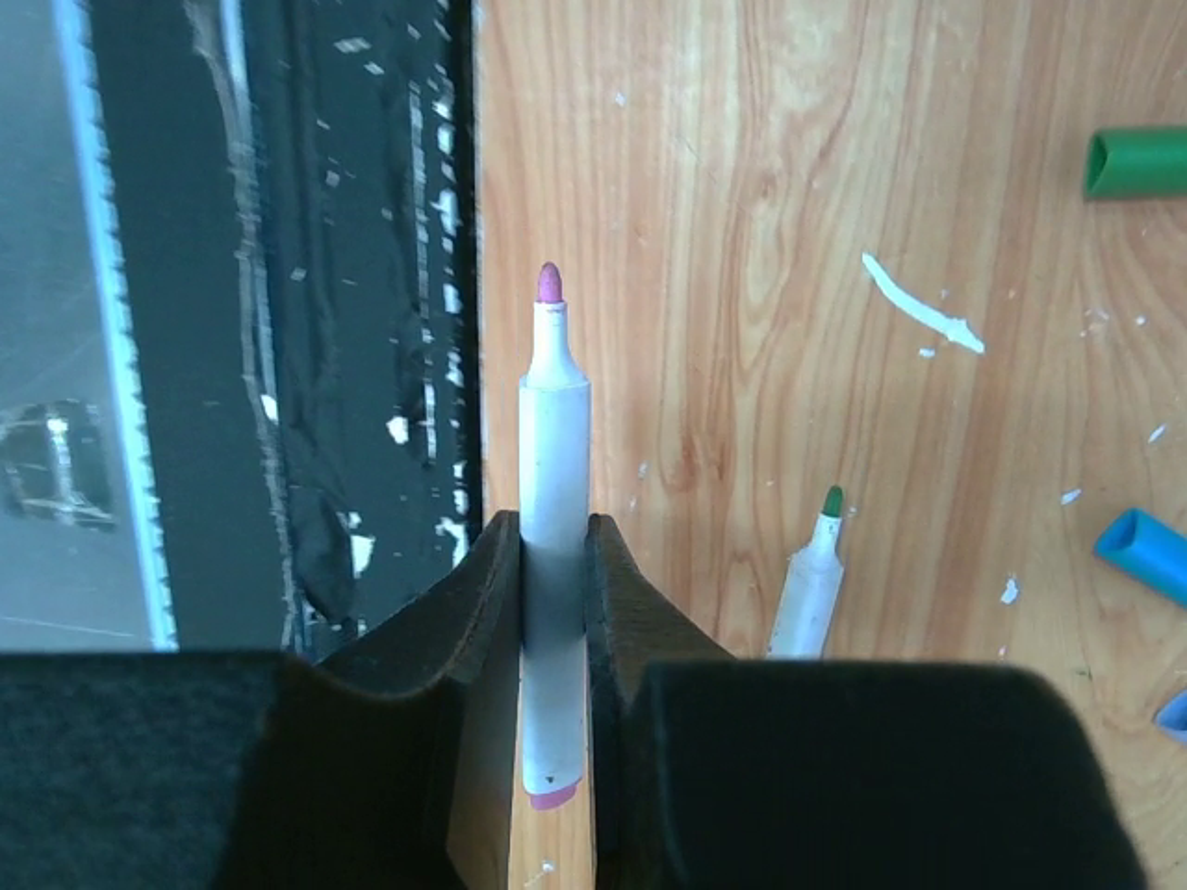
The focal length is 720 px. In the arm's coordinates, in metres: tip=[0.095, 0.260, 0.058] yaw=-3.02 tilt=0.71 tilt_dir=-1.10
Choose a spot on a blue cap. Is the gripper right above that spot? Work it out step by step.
Blue cap: pixel (1139, 546)
Where the gripper would land: (615, 476)
Offset right in the picture ≈ 0.118 m
Offset up in the picture ≈ -0.003 m
Picture right, in the arm's axes = (cos(yaw), sin(yaw)) = (cos(-3.02), sin(-3.02)) = (-0.993, -0.121)
Picture up, in the arm's axes = (-sin(yaw), cos(yaw)) = (0.121, -0.993)
Move = offset right · picture right + offset up · picture up = 0.118 · (-0.993, -0.121) + (-0.003) · (0.121, -0.993) = (-0.118, -0.011) m
New position = tip + move = (0.095, 0.260) + (-0.118, -0.011) = (-0.023, 0.249) m
Distance to move = √((-0.118)² + (-0.011)²) = 0.119 m
Lined up (within 0.02 m)? 0.119 ≥ 0.02, so no
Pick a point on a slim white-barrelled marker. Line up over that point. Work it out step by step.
Slim white-barrelled marker: pixel (553, 388)
Where the gripper would land: (615, 476)
Offset right in the picture ≈ 0.008 m (measured parallel to the ground, though from here the point appears left of the landing spot)
Offset up in the picture ≈ 0.034 m
Picture right, in the arm's axes = (cos(yaw), sin(yaw)) = (cos(-3.02), sin(-3.02)) = (-0.993, -0.121)
Picture up, in the arm's axes = (-sin(yaw), cos(yaw)) = (0.121, -0.993)
Move = offset right · picture right + offset up · picture up = 0.008 · (-0.993, -0.121) + 0.034 · (0.121, -0.993) = (-0.004, -0.035) m
New position = tip + move = (0.095, 0.260) + (-0.004, -0.035) = (0.091, 0.225) m
Distance to move = √((-0.004)² + (-0.035)²) = 0.035 m
Lined up to begin with (within 0.02 m)? 0.035 ≥ 0.02, so no
